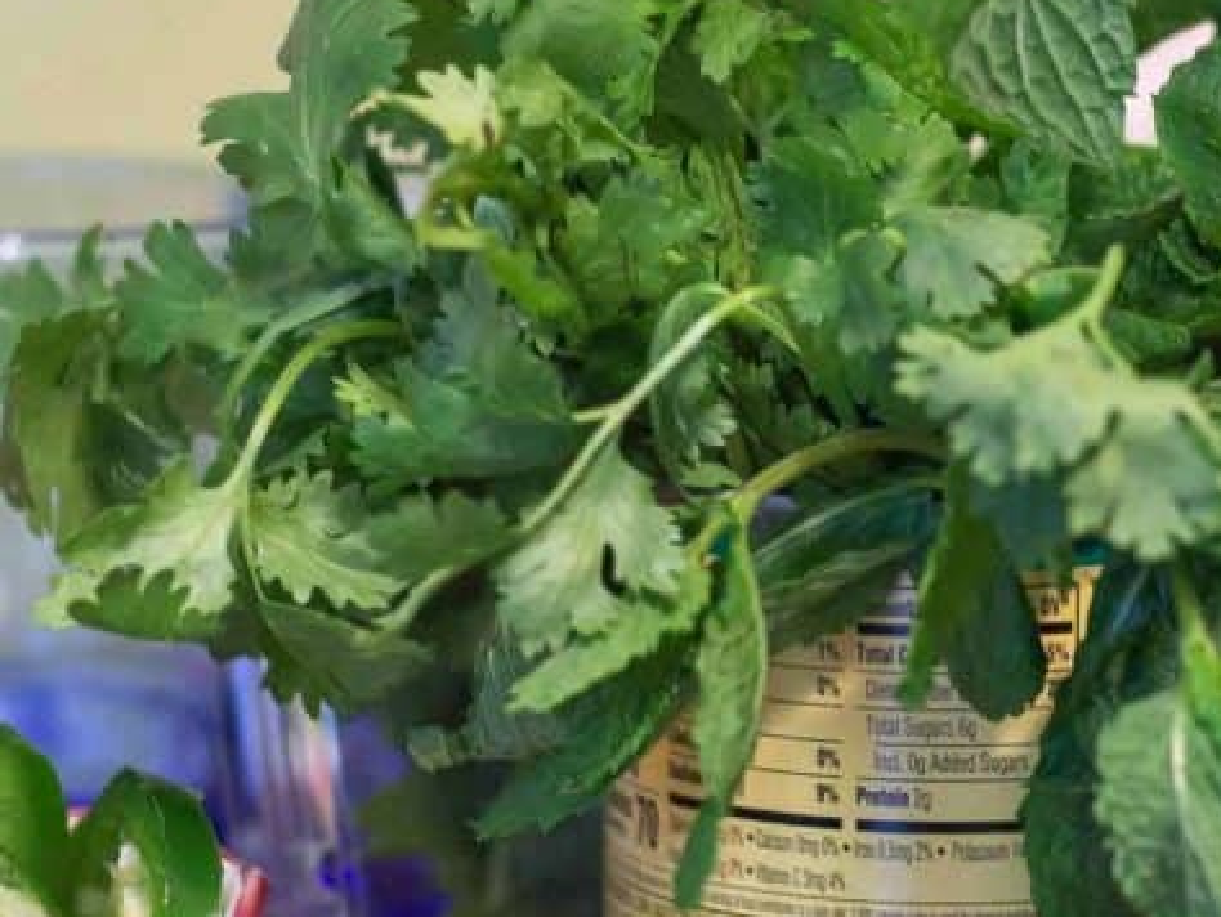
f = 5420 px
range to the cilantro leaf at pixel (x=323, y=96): 62.0 centimeters
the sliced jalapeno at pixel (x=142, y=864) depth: 63.2 centimeters
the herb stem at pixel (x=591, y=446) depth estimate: 59.3 centimeters
